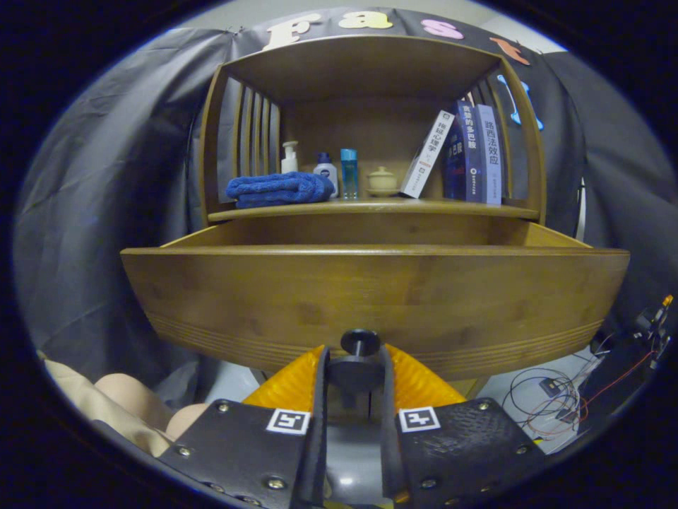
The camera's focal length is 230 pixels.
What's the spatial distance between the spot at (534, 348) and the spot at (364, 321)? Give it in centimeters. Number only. 16.5
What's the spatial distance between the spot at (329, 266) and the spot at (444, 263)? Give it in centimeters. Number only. 7.1
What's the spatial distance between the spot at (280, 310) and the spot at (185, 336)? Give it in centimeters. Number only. 12.7
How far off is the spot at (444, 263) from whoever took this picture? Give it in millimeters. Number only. 131
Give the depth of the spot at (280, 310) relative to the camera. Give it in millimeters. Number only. 154
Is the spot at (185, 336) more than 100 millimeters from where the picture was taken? yes
